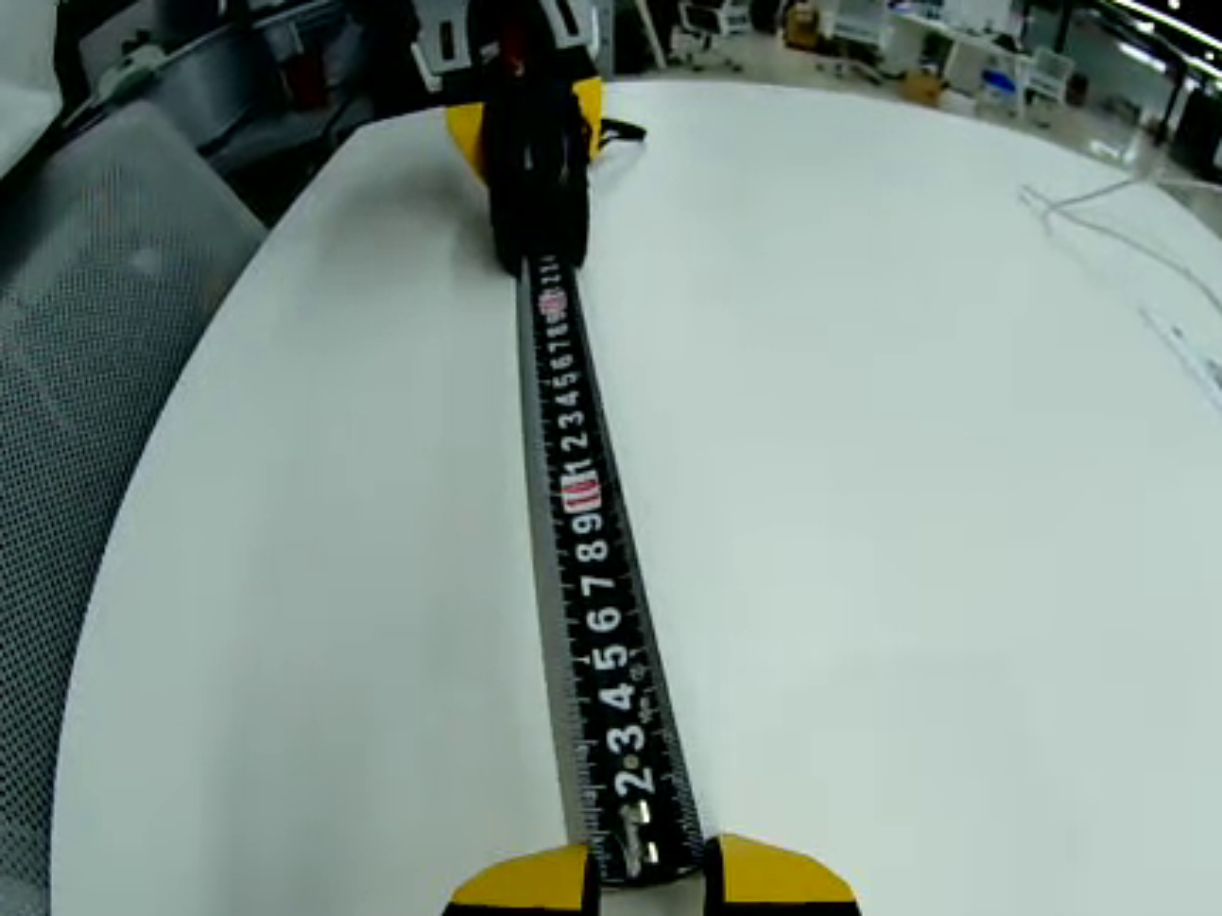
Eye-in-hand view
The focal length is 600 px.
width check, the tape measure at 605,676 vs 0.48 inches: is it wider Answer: Yes
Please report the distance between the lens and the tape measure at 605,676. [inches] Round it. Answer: 5 inches
